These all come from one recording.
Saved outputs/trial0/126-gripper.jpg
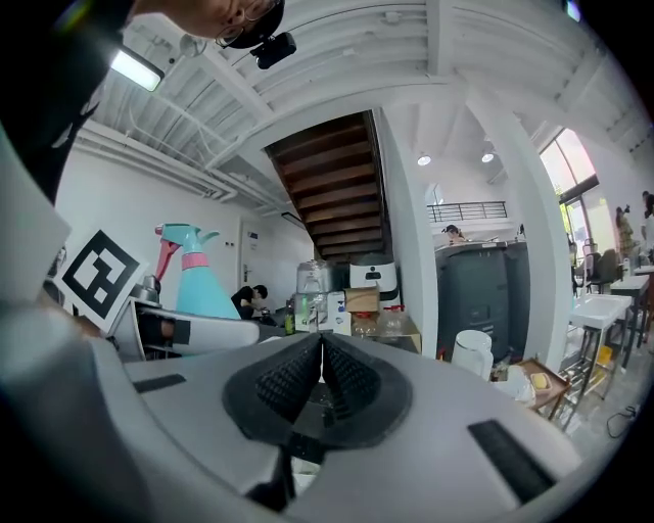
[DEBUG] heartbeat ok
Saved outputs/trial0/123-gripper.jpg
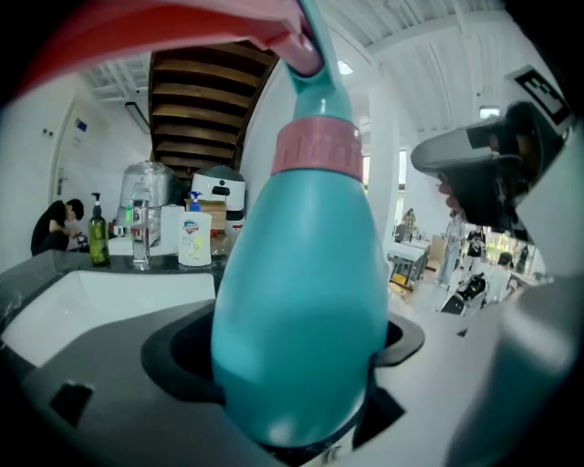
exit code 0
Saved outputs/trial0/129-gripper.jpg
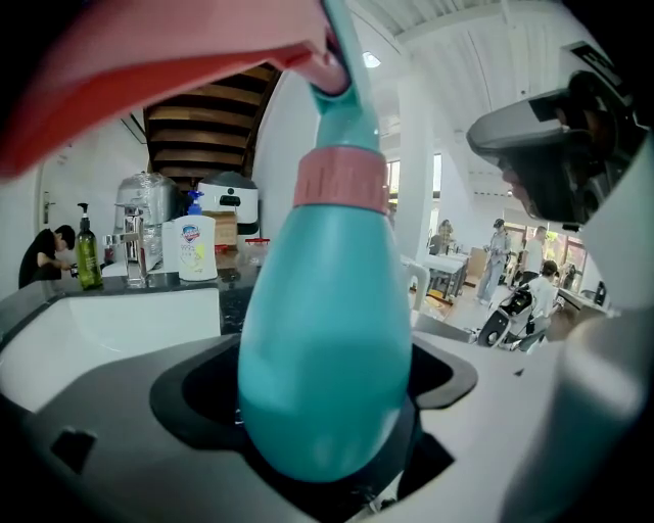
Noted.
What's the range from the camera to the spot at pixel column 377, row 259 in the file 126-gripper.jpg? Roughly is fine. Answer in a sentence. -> That's 5 feet.
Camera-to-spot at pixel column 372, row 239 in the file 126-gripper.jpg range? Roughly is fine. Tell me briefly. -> Roughly 8 feet.
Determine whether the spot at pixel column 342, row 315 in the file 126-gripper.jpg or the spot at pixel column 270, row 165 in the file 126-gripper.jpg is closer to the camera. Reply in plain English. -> The spot at pixel column 342, row 315 in the file 126-gripper.jpg, I think.
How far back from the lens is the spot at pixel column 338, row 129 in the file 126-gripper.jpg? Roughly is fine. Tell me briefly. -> Close to 5 feet.
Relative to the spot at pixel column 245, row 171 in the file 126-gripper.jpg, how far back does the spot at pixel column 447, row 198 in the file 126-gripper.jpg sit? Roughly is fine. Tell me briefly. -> 11 feet.
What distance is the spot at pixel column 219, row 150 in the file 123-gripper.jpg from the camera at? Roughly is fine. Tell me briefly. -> Approximately 6 feet.
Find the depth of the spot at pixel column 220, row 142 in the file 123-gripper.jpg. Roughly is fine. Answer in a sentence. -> The depth is 5 feet.
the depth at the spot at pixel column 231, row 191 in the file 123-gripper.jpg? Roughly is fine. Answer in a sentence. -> That's 4 feet.
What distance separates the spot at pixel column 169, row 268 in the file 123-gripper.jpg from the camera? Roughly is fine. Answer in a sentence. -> That's 1 foot.
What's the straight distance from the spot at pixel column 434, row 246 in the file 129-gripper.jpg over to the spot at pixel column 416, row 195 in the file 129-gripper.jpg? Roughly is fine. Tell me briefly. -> Somewhere around 7 feet.
